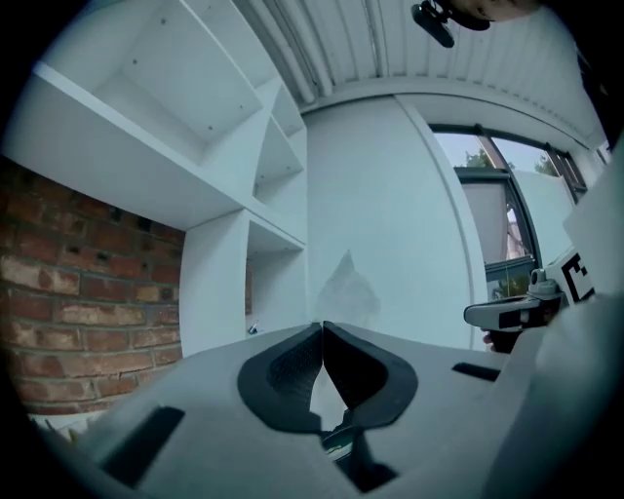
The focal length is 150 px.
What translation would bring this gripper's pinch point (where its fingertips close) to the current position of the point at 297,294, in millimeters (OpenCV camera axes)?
(-62, 89, 342)

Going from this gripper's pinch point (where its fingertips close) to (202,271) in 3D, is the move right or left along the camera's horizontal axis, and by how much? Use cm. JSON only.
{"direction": "left", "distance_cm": 23.4}

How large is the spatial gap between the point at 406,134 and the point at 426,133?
157 mm

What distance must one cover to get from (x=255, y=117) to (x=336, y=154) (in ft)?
2.54

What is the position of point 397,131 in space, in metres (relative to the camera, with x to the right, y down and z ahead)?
(0.591, -0.859, 0.807)

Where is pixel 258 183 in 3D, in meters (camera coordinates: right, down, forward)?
(-0.252, -0.298, 0.605)

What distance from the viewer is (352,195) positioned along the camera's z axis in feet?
2.68

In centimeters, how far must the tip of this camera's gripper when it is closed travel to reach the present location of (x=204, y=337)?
27.8

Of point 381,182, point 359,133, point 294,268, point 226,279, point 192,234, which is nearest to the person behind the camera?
point 226,279

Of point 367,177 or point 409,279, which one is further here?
point 367,177

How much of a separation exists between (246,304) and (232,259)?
0.36 metres

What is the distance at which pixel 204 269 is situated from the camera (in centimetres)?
25.0

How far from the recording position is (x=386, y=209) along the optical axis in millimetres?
732

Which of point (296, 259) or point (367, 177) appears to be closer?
point (296, 259)

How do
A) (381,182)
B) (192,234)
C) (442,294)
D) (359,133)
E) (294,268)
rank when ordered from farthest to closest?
(359,133), (381,182), (442,294), (294,268), (192,234)

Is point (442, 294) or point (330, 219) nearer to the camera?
point (442, 294)

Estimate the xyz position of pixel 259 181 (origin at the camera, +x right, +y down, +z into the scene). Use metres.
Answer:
(-0.245, -0.304, 0.597)

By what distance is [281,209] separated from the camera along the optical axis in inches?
21.31

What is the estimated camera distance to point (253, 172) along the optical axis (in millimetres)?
258

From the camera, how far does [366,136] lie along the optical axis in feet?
2.88

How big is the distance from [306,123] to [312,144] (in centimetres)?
36.8

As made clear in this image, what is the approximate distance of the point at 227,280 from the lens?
0.23m

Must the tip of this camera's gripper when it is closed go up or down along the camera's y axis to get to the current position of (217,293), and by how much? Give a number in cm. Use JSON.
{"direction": "down", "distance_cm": 2.5}

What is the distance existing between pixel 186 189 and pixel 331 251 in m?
0.69

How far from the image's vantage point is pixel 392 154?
784 mm

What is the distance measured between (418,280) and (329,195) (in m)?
0.68

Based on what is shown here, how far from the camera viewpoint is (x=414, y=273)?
620 millimetres
